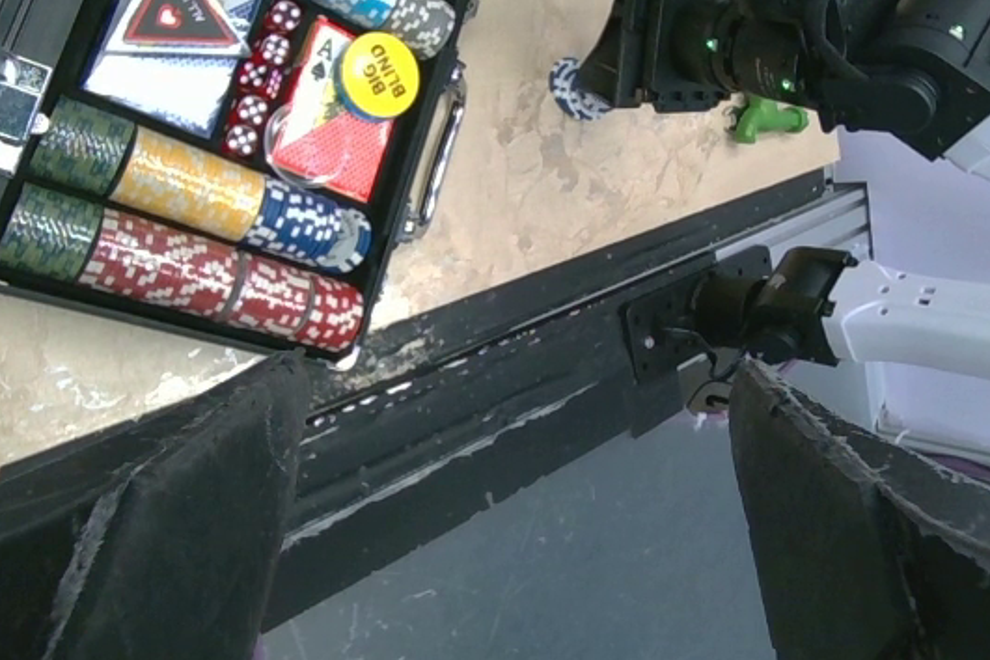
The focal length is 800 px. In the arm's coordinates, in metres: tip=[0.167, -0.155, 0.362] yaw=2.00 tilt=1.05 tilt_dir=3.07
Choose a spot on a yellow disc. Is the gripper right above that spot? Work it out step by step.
Yellow disc: at (377, 81)
Where the gripper would land: (128, 295)
Offset right in the picture ≈ 0.130 m
Offset up in the picture ≈ 0.124 m
Picture right, in the arm's axes = (cos(yaw), sin(yaw)) = (cos(2.00), sin(2.00)) = (-0.416, 0.909)
Picture up, in the arm's axes = (-sin(yaw), cos(yaw)) = (-0.909, -0.416)
Move = offset right · picture right + offset up · picture up = 0.130 · (-0.416, 0.909) + 0.124 · (-0.909, -0.416) = (-0.167, 0.067) m
Target = tip + move = (0.167, -0.155) + (-0.167, 0.067) = (0.000, -0.088) m
Distance to move = √((-0.167)² + 0.067²) = 0.180 m
Lined up (within 0.02 m)? 0.180 ≥ 0.02, so no
